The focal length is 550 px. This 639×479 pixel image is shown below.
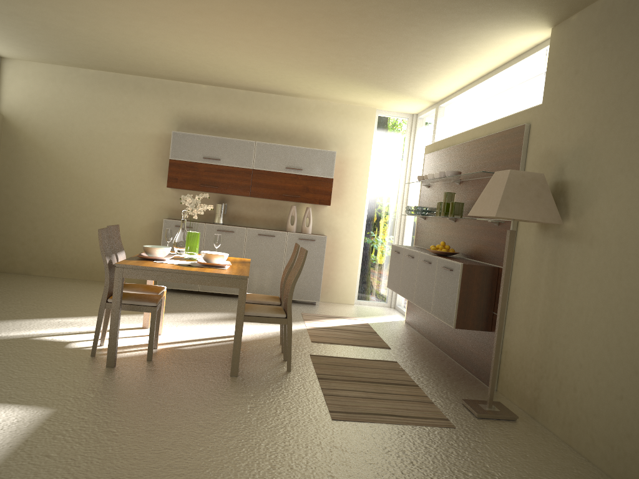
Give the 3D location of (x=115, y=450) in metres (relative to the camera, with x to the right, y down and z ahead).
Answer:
(-1.05, 1.09, 2.85)

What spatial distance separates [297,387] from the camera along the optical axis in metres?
4.19

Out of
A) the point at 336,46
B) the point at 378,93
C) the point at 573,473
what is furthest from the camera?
the point at 378,93

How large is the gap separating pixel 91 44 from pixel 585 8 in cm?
524

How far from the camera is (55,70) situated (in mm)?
7762

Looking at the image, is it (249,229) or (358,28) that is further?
(249,229)

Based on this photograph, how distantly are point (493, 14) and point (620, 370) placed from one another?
8.96ft

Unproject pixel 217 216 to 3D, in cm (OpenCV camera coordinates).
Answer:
(-146, -33, 791)

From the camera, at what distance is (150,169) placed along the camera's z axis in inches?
314

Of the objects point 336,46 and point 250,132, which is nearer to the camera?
point 336,46

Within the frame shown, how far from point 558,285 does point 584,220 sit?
514mm

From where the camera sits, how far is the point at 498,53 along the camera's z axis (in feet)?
16.9

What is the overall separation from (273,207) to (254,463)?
559 cm

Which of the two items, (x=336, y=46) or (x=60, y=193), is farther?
(x=60, y=193)

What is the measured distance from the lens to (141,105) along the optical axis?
26.0ft

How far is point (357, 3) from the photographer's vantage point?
14.2 feet

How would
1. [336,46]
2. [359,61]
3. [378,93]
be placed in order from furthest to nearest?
[378,93] > [359,61] > [336,46]

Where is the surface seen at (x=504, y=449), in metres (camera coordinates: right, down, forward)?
(1.15, 1.30, 3.43)

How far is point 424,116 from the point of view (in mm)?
8092

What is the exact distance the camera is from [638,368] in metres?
3.05

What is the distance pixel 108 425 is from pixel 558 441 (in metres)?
2.84

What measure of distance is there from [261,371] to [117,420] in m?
1.46

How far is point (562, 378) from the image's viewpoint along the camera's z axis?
12.3ft
